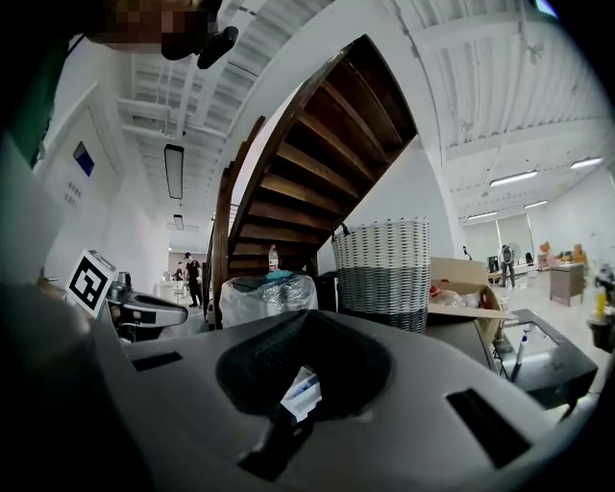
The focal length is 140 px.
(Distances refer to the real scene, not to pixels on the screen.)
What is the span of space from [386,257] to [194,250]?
6335 mm

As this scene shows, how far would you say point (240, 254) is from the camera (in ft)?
5.070

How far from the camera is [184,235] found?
4.157 meters

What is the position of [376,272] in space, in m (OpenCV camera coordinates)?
(0.206, 0.090, 0.411)

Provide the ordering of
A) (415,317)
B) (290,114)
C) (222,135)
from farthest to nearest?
1. (222,135)
2. (290,114)
3. (415,317)

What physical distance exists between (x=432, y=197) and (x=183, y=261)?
291.04 inches

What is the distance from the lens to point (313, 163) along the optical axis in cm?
117.9

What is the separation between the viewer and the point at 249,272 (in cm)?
187.4

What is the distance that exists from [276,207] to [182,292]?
5.234 metres

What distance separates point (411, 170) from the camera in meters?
1.313

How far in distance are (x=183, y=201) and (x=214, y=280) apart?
8.271 feet

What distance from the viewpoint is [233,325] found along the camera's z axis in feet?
2.639

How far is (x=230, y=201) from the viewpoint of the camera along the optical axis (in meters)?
1.556

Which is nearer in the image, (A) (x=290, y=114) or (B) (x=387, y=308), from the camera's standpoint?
(B) (x=387, y=308)

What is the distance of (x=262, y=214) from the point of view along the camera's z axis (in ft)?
4.280

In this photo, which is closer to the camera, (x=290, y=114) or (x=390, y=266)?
(x=390, y=266)

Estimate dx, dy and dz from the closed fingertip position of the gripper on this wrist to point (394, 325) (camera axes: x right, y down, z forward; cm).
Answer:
(27.0, 19.9, 26.4)

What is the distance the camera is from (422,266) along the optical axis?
0.359 meters

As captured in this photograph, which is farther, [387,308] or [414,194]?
[414,194]

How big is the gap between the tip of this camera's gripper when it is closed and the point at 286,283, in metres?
0.757

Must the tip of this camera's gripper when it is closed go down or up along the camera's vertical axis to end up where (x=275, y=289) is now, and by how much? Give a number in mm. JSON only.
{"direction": "down", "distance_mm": 209}

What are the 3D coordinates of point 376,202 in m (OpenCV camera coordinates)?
(0.814, -0.485, 1.615)

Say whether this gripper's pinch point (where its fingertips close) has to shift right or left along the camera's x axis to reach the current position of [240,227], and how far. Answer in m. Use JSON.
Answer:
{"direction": "left", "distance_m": 0.623}

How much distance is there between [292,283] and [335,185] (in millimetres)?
1073

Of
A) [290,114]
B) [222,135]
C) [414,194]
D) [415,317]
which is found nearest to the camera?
[415,317]

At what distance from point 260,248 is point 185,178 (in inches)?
73.66

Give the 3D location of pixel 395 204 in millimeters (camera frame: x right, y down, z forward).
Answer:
(983, -435, 1468)
